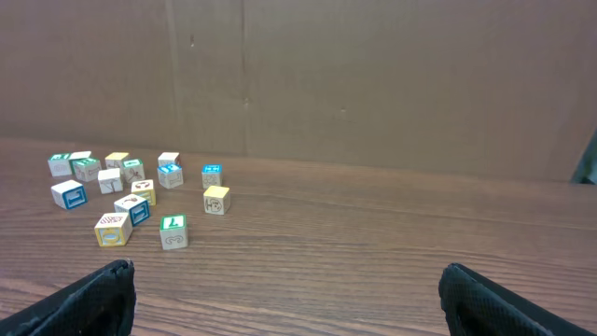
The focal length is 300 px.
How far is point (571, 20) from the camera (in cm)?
48.3
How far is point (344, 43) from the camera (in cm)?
53.6
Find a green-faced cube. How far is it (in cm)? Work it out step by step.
Position in the image: (173, 228)
Opposite edges: (171, 216), (176, 247)
Apparent size = sqrt((176 - 171)^2 + (247 - 216)^2) = 31 px
True size ≈ 3.9 cm
Distance = focal length * true size / apparent size = 300 * 3.9 / 31 = 37.7 cm
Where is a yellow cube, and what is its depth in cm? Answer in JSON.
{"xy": [142, 187], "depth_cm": 45.3}
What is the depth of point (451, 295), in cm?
8.9
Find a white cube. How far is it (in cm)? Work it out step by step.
Position in the image: (108, 176)
Opposite edges: (108, 169), (112, 193)
Apparent size = sqrt((112 - 108)^2 + (193 - 169)^2) = 24 px
True size ≈ 3.9 cm
Distance = focal length * true size / apparent size = 300 * 3.9 / 24 = 48.8 cm
